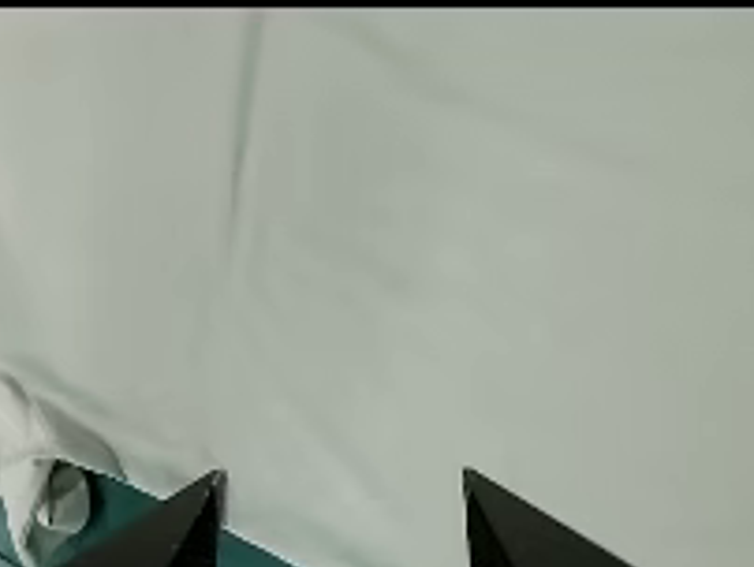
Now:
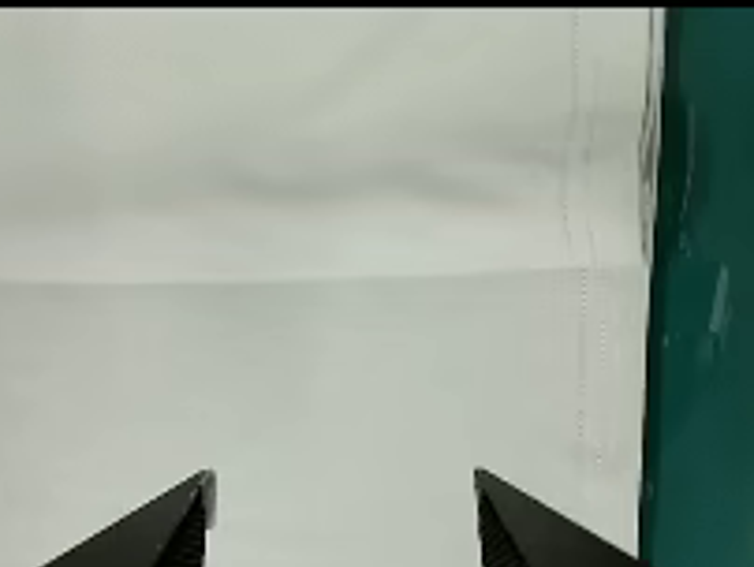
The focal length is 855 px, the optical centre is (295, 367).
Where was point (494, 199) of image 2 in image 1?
out of view
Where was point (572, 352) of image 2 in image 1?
out of view
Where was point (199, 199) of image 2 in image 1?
[562, 160]
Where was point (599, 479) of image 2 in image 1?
out of view
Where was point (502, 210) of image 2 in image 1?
out of view
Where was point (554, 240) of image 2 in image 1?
out of view
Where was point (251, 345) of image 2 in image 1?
[571, 318]
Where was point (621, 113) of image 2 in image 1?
out of view
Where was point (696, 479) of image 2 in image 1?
out of view
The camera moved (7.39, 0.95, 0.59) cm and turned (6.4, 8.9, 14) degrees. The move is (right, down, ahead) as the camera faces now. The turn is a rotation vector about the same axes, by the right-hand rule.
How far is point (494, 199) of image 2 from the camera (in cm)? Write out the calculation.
Same point in image 1: out of view, so can't triangulate
Depth by eye ≈ 31.8 cm
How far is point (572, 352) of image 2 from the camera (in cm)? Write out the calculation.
Same point in image 1: out of view, so can't triangulate
Depth by eye ≈ 32.2 cm
